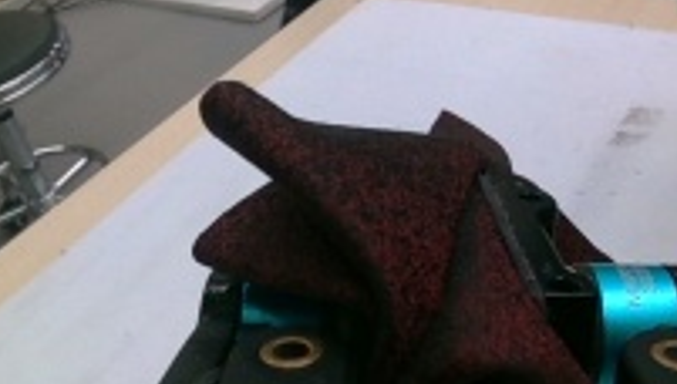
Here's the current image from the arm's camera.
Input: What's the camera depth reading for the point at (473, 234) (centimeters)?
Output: 8.9
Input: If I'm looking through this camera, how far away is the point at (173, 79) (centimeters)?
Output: 210.0
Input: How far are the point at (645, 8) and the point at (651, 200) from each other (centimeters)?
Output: 29.2
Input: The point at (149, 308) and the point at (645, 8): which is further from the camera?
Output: point at (645, 8)
